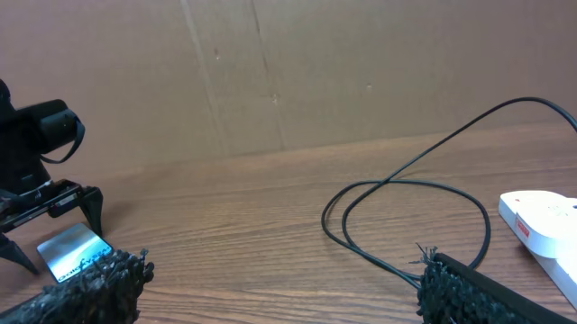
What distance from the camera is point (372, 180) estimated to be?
1.558 feet

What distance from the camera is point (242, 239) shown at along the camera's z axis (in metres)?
0.409

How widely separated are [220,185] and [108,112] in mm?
380

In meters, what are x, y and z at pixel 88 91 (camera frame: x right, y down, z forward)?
(-0.475, -0.167, 0.699)

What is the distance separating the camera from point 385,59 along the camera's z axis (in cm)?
54.4

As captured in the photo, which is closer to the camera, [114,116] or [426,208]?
[426,208]

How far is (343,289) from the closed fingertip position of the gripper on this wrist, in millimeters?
237

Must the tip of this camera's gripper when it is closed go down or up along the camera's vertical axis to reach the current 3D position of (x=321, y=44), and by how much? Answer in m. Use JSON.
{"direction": "up", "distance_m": 0.256}

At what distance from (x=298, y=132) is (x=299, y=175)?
0.430ft

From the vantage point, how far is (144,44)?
0.622 m

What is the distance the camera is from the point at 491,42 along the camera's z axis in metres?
0.498

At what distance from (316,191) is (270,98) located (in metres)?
0.244

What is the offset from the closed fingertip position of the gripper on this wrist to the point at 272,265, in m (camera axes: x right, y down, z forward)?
(-0.016, 0.092, 0.258)

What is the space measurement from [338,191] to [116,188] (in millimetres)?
517

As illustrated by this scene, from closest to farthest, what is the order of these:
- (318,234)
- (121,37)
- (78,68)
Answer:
(318,234) < (121,37) < (78,68)

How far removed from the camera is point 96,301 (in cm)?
7.2

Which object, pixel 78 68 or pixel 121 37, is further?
pixel 78 68

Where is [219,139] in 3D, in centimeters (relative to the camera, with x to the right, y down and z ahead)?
(-15.6, -4.9, 68.8)

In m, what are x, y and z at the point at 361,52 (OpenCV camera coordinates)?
(0.143, -0.203, 0.547)

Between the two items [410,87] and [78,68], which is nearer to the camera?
[410,87]

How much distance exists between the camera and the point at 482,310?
0.069m

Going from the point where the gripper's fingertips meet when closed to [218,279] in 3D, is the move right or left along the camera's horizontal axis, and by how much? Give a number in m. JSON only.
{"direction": "left", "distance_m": 0.080}

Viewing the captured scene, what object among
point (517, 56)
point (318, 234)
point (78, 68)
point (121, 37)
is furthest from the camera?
point (78, 68)

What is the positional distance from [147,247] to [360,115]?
0.453 m

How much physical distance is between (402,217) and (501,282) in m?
0.127

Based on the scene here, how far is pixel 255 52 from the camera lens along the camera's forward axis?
58.6 centimetres

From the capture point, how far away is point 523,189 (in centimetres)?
38.0
